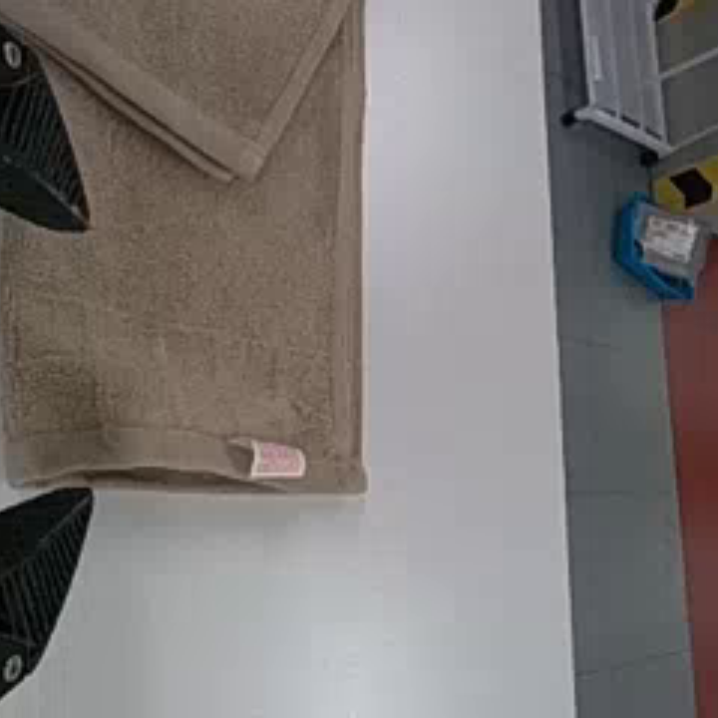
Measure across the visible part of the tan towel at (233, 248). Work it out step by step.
Real size ≈ 16.9 cm
Edge pixels: (4, 248), (360, 248)
Apparent size = 360 - 4 = 356 px
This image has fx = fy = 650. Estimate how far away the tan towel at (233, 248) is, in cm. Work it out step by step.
Distance = focal length · real size / apparent size = 650 · 16.9 / 356 = 30.9 cm
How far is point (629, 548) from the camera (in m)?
1.747
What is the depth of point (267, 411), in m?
0.300
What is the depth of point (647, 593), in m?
1.760
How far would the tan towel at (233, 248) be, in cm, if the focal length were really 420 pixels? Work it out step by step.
Distance = focal length · real size / apparent size = 420 · 16.9 / 356 = 19.9 cm
